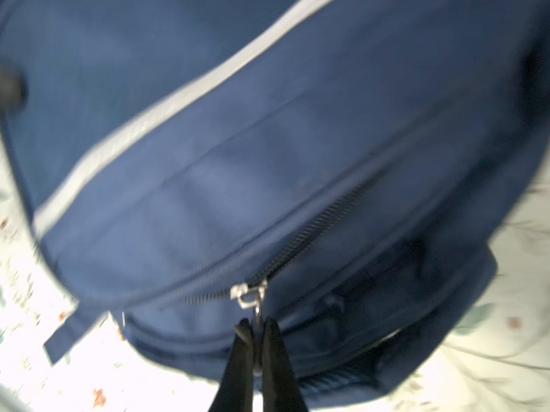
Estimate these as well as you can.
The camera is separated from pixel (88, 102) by 101mm.
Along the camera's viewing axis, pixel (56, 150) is 106mm out.
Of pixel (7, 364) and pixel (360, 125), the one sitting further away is pixel (7, 364).
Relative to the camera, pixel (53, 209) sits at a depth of 107mm.
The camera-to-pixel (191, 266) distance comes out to 94mm.
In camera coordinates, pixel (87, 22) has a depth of 104mm.
